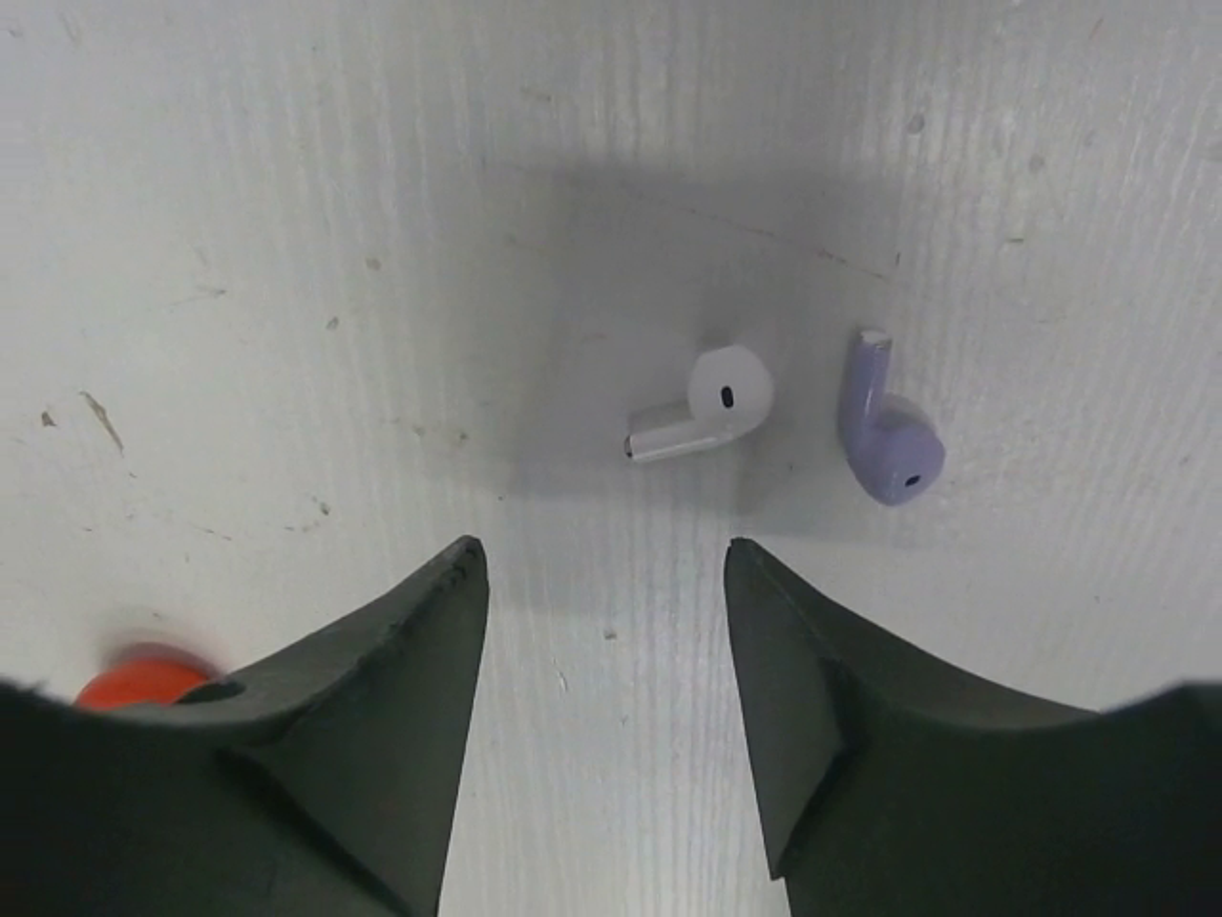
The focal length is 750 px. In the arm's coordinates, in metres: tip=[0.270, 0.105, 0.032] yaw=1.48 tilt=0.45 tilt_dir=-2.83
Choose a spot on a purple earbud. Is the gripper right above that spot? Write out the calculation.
Purple earbud: pixel (892, 447)
Spot straight below the gripper: (620, 514)
Gap right in the picture: about 0.052 m
Gap up in the picture: about 0.025 m
Picture right, in the arm's axes = (cos(yaw), sin(yaw)) = (cos(1.48), sin(1.48)) = (0.091, 0.996)
Picture up, in the arm's axes = (-sin(yaw), cos(yaw)) = (-0.996, 0.091)
Move = gap right * picture right + gap up * picture up = 0.052 * (0.091, 0.996) + 0.025 * (-0.996, 0.091) = (-0.020, 0.054) m
Goal = tip + move = (0.270, 0.105) + (-0.020, 0.054) = (0.250, 0.159) m
Distance to move = sqrt((-0.020)^2 + 0.054^2) = 0.058 m
Lined up (within 0.02 m)? 0.058 >= 0.02, so no
